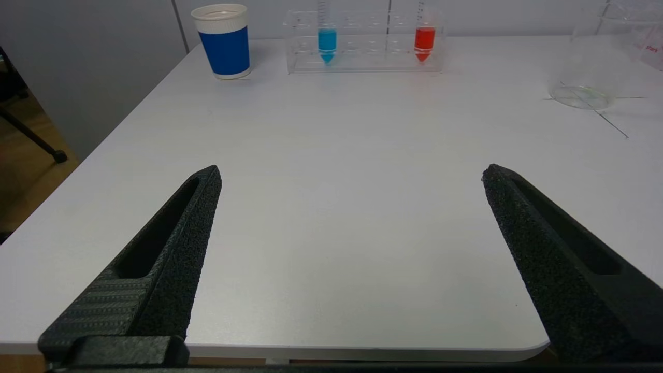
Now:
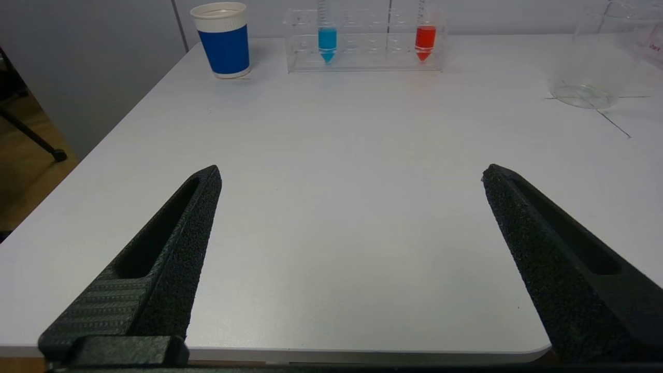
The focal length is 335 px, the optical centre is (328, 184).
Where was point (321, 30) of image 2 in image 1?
[321, 31]
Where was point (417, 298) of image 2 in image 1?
[416, 296]
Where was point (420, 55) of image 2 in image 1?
[420, 56]
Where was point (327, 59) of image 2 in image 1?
[327, 60]
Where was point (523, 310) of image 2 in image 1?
[522, 308]
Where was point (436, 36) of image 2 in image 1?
[436, 37]
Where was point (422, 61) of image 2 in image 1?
[421, 62]
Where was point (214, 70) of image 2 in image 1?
[215, 71]
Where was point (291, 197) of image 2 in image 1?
[291, 196]
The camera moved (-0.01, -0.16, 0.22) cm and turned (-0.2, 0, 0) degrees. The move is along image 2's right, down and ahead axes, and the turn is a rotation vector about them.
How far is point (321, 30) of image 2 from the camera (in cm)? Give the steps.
Same point in image 1: (321, 31)
Lens distortion: small
Without the rotation = (321, 31) rotated by (0.2, 0, 0) degrees = (321, 30)
Shift in x = 321 - 321 = 0 px, too small to triangulate
Depth by eye: about 49.6 cm
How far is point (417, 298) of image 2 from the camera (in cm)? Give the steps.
Same point in image 1: (416, 296)
Lens distortion: small
Without the rotation = (416, 296) rotated by (0.2, 0, 0) degrees = (416, 295)
Shift in y = 295 - 298 = -3 px, too small to triangulate
Depth by eye: about 22.8 cm
